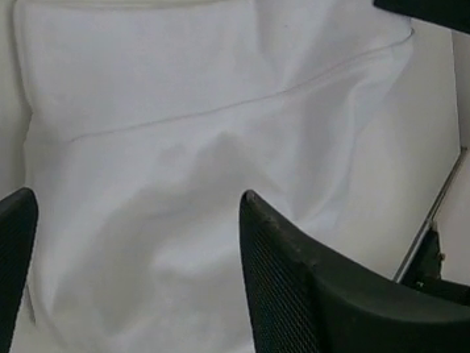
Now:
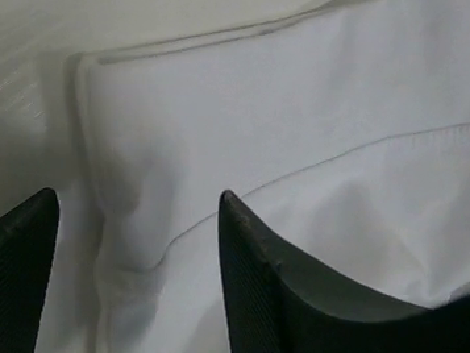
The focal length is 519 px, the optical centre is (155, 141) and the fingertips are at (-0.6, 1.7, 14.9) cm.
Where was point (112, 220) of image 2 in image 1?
[37, 115]
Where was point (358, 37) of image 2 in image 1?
[221, 26]
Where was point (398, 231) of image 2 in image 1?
[265, 170]
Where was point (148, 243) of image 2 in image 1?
[61, 127]
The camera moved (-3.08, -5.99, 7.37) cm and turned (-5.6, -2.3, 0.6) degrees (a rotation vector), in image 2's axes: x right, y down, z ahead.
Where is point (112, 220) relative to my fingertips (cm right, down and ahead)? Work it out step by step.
In image 1: (37, 115)
Lens distortion: small
With the camera's turn undone = (37, 115) rotated by (5.6, 2.3, -0.6) degrees = (57, 65)
Parallax in y = 65 - 220 = -155 px
Pixels from centre = 65 - 141 = -76 px
Depth = (focal length · move down - pixels from centre · move ahead) / parallax = (519 · (-5.99) - (-76) · 7.37) / (-155) = (-3108.81 - (-560.12)) / (-155) = -2548.69 / (-155) = 16.4 cm
Right of the camera = (x - centre x) · depth / focal length = (112 - 155) · 16.4 / 519 = -1.4 cm
Down from the camera = (y - centre y) · depth / focal length = (220 - 141) · 16.4 / 519 = 2.5 cm
Offset = (right, down, depth) - fingertips = (-1.4, 2.5, 16.4) - (-0.6, 1.7, 14.9) = (-0.8, 0.8, 1.5) cm
Would the fingertips close on that exact spot? maybe
